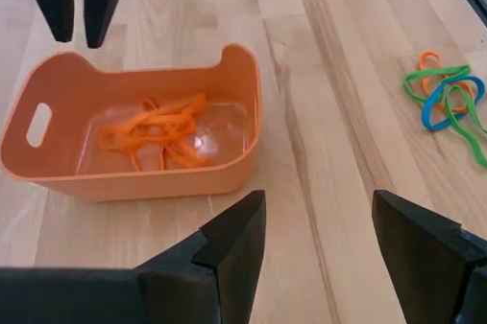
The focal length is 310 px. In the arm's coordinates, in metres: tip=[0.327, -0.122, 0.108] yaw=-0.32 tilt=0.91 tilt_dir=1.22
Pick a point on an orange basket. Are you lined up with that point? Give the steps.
Orange basket: pixel (91, 98)
Going straight down, the gripper lands at: (300, 275)
Error right in the image: about -0.165 m
Error up in the image: about 0.125 m
Image right, in the arm's axes = (cos(yaw), sin(yaw)) = (cos(-0.32), sin(-0.32)) = (0.949, -0.315)
Image up, in the arm's axes = (-sin(yaw), cos(yaw)) = (0.315, 0.949)
Move = error right * image right + error up * image up = -0.165 * (0.949, -0.315) + 0.125 * (0.315, 0.949) = (-0.117, 0.171) m
New position = tip + move = (0.327, -0.122) + (-0.117, 0.171) = (0.210, 0.049) m
Length of the move = sqrt((-0.117)^2 + 0.171^2) = 0.207 m
Lined up (within 0.02 m)? 0.207 >= 0.02, so no
